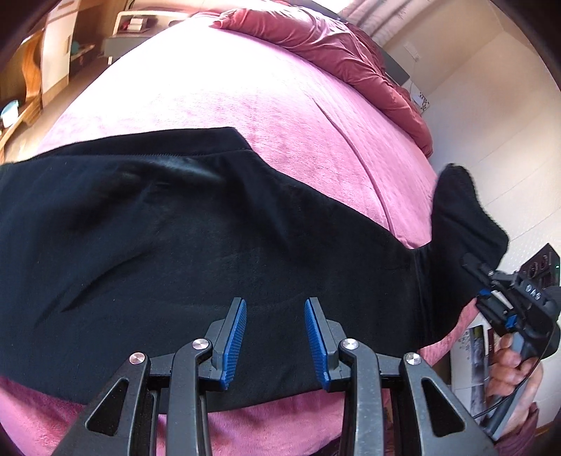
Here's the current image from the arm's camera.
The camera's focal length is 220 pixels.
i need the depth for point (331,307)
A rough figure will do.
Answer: The depth is 0.21 meters.
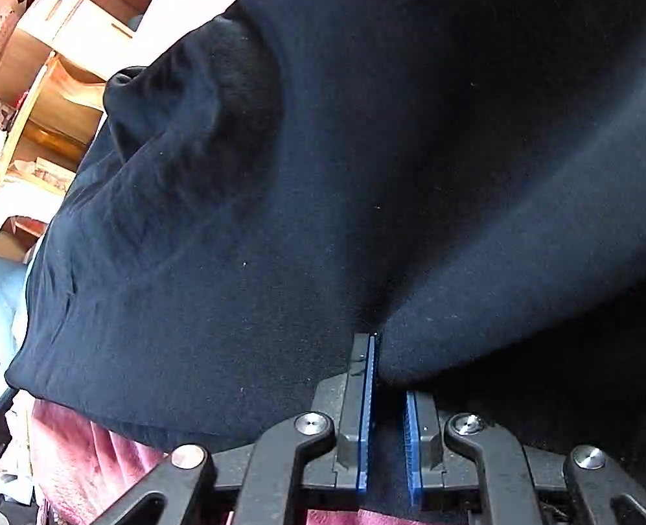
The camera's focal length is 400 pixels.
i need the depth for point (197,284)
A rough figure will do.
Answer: The depth is 0.18 meters.
